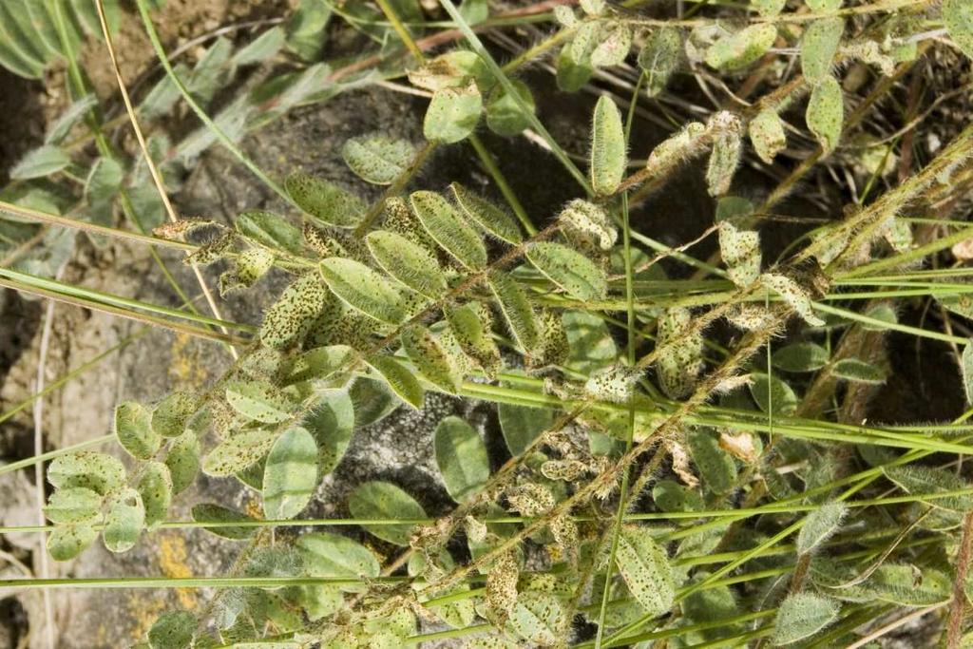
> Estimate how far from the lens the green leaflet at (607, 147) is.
7.3 inches
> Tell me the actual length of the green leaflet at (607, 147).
0.5 inches
